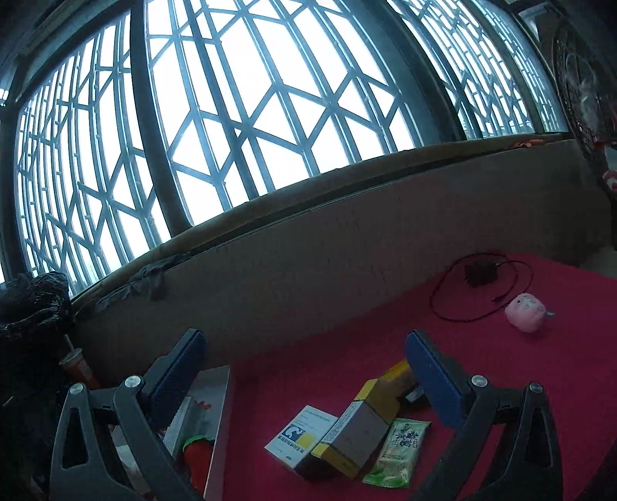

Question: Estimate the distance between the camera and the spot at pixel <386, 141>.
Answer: 68.0 cm

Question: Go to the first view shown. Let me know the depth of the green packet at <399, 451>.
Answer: 18.0 cm

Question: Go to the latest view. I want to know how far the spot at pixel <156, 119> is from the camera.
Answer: 47.0 cm

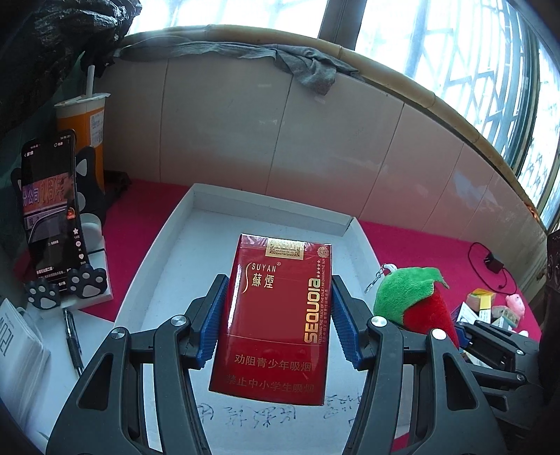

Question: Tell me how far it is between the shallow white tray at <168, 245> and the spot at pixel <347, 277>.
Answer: 22.8 cm

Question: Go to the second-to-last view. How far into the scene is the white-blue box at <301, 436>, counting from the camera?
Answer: 21.3 cm

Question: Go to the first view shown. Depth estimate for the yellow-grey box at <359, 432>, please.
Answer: 20.3 cm

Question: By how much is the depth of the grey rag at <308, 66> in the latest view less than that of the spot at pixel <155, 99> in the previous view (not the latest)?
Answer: 28.7 cm

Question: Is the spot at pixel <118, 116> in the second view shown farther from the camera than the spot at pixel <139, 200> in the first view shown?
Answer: no

